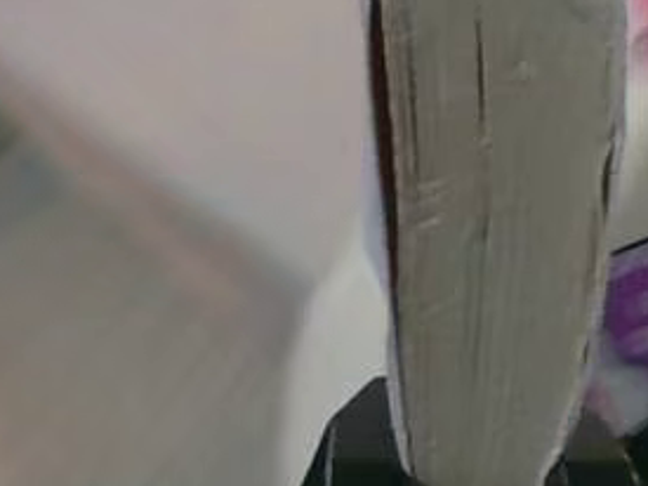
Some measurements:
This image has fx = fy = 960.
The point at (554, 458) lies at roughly 2.9 inches from the camera.
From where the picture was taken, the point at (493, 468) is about 2.8 inches away.
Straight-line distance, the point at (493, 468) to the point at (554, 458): 0.2 inches.
